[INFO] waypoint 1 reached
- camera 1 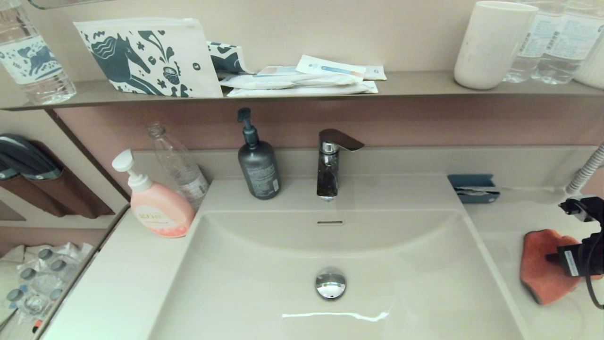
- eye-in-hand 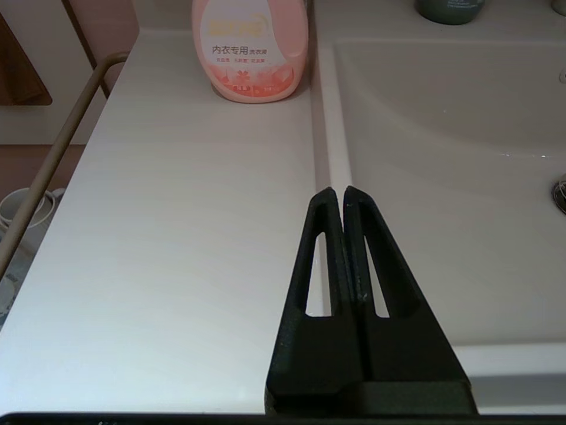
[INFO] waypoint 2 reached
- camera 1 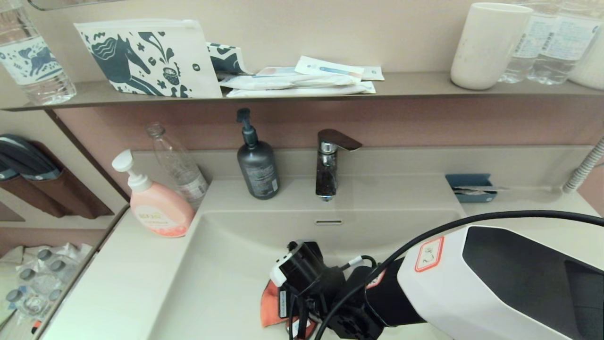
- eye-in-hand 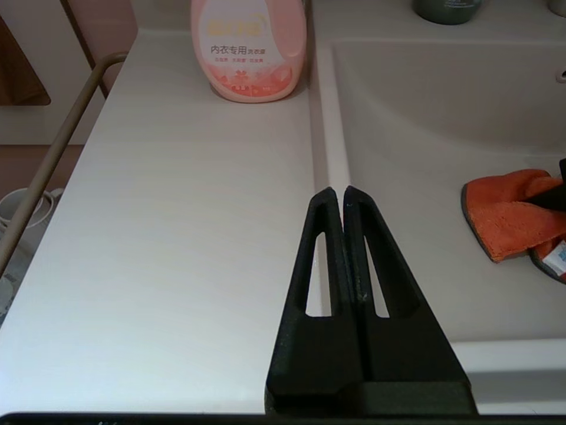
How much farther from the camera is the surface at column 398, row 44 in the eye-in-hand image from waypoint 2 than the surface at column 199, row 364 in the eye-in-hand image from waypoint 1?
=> 6.1 in.
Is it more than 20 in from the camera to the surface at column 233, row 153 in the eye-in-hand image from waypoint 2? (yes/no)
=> No.
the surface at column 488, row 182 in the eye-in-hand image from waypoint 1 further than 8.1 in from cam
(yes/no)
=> Yes.
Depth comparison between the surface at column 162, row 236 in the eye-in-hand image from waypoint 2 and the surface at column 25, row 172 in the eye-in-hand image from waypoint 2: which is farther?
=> The surface at column 25, row 172 in the eye-in-hand image from waypoint 2.
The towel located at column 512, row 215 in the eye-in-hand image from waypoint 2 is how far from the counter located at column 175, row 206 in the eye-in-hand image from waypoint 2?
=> Around 13.3 in.
